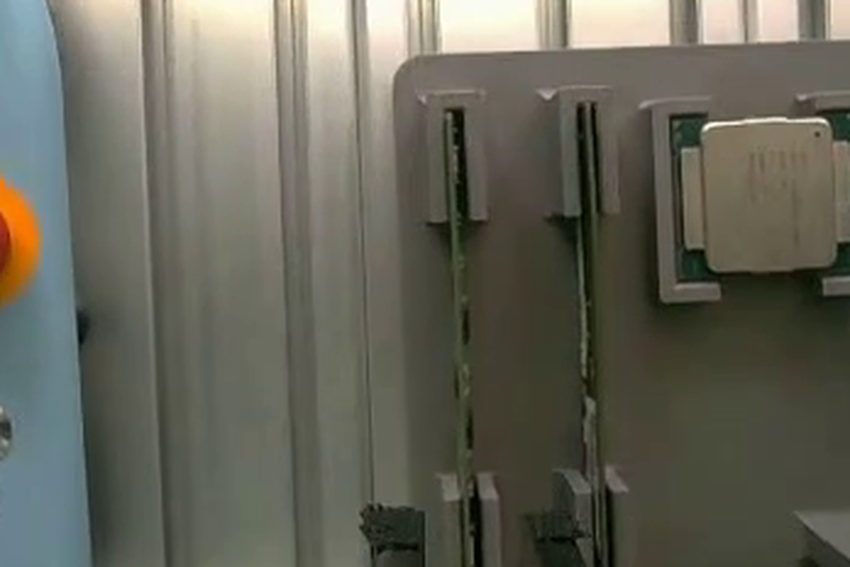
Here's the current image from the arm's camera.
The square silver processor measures 3.9 cm across.
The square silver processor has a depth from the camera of 27.2 cm.
